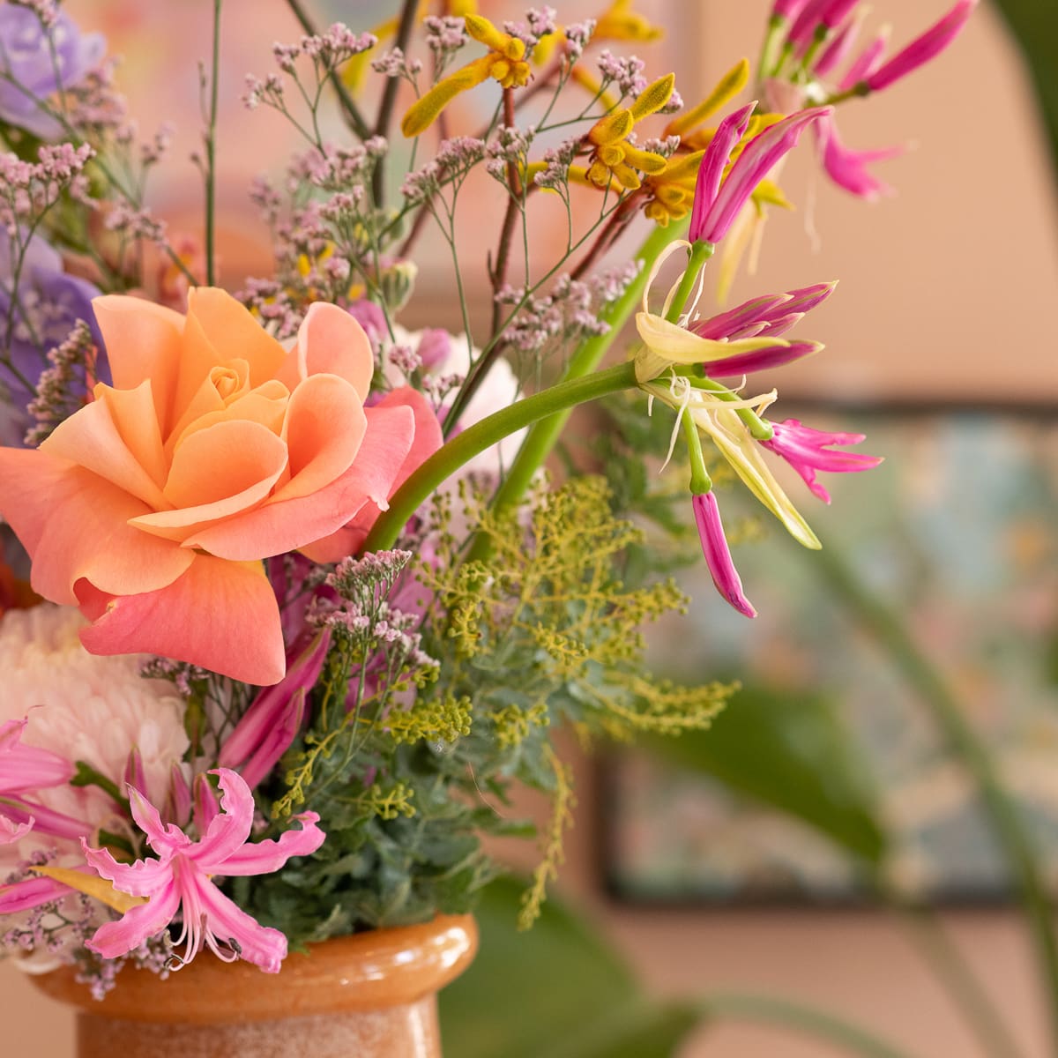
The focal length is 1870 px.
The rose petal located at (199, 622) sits 44.1 cm from the camera.
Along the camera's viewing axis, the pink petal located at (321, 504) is 43.7 cm out.
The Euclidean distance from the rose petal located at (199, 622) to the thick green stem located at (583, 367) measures 13.8 cm.
